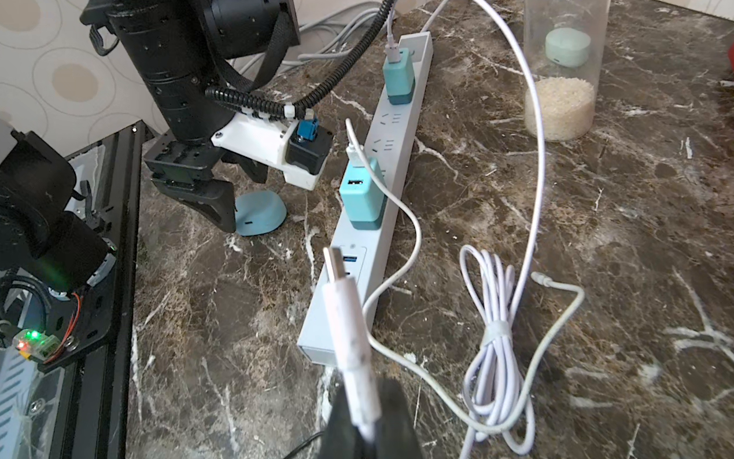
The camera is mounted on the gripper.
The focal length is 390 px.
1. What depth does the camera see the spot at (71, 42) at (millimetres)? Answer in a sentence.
The range from the camera to the spot at (71, 42) is 548 millimeters.
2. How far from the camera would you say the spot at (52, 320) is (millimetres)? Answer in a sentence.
The camera is separated from the spot at (52, 320) by 401 millimeters.
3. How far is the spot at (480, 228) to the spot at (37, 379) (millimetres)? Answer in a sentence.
The real-world distance between the spot at (480, 228) and the spot at (37, 379) is approximately 419 millimeters.
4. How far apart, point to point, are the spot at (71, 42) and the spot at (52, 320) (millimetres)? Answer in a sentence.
The distance from the spot at (71, 42) to the spot at (52, 320) is 390 millimeters.
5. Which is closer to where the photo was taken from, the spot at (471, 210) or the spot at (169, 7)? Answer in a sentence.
Between the spot at (471, 210) and the spot at (169, 7), the one that comes first in depth is the spot at (169, 7).
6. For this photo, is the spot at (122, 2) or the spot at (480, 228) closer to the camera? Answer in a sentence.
Comparing how far the spot at (122, 2) and the spot at (480, 228) are from the camera, the nearer is the spot at (122, 2).
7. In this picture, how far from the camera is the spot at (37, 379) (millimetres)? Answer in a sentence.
From the lens, the spot at (37, 379) is about 370 millimeters away.
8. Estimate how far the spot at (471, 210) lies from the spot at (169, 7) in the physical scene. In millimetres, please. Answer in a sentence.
distance from the spot at (169, 7) to the spot at (471, 210) is roughly 282 millimeters
